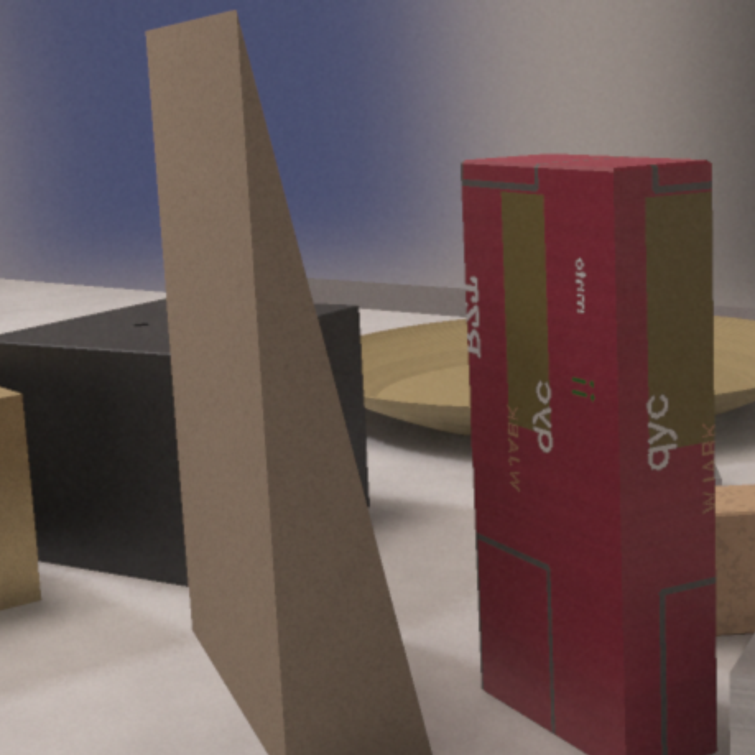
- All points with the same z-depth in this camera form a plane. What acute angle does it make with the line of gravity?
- 11 degrees.
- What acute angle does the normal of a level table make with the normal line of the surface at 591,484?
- 90 degrees.
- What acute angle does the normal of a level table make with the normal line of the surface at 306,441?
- 90 degrees.
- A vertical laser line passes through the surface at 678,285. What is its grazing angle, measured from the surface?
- 0 degrees.
